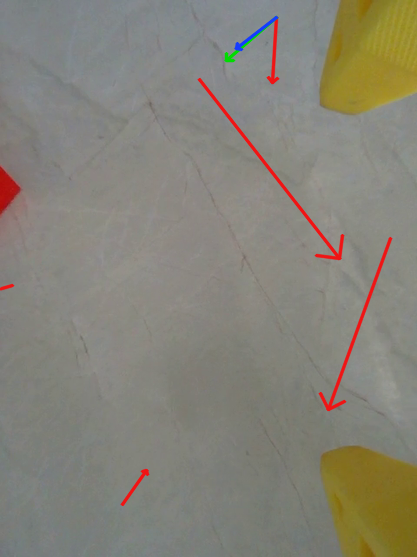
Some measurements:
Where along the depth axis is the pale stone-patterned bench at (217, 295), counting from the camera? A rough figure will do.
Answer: About 6in.
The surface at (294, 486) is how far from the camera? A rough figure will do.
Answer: About 5in.
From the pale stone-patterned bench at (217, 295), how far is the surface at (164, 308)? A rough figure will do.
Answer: About 1in.
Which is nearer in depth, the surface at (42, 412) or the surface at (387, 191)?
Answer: The surface at (42, 412).
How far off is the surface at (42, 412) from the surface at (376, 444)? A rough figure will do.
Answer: About 5in.
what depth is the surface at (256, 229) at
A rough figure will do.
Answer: About 6in.
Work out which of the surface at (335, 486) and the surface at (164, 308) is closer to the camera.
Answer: The surface at (335, 486).
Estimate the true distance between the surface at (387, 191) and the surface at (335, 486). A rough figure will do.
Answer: About 6in.
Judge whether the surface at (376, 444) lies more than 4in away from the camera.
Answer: Yes.
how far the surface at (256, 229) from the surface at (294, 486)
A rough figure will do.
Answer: About 4in.
